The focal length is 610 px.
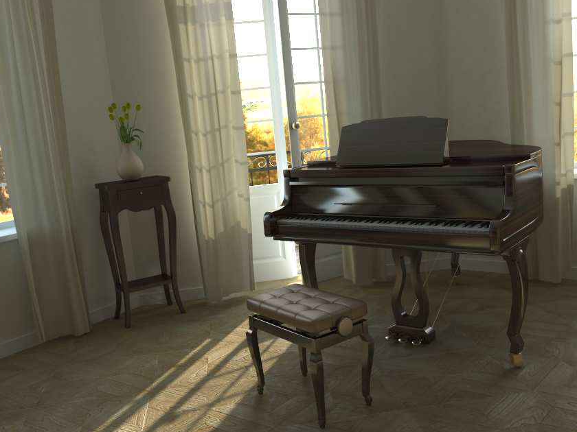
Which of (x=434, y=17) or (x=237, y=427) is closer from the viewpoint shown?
(x=237, y=427)

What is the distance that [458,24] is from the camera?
5.12 m

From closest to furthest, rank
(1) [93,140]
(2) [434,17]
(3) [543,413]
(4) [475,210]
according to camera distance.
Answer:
(3) [543,413]
(4) [475,210]
(1) [93,140]
(2) [434,17]

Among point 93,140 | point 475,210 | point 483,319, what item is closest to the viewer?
point 475,210

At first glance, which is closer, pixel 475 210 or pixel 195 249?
pixel 475 210

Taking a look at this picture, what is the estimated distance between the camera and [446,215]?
340cm

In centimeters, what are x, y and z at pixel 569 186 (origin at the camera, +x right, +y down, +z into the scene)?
(214, -22, 469)

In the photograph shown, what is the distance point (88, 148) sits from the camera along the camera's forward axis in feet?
15.8

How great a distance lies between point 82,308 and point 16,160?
1197mm

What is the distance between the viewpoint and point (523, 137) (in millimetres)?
4846

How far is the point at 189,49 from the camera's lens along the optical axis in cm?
482

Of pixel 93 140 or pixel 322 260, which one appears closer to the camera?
pixel 93 140

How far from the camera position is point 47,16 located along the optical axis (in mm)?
4306

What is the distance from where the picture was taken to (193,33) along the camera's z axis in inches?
188

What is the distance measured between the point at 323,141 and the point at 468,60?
1.40 meters

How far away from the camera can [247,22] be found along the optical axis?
5.32 meters

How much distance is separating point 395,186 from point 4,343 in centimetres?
295

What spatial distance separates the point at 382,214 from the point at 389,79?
2.01 m

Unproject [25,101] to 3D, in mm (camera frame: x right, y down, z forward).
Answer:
(-1837, -797, 4194)

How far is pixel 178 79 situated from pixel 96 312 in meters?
1.99

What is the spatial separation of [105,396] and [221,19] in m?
3.01

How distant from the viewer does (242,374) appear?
367 cm

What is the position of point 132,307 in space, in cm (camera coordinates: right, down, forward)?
(-133, 78, 518)
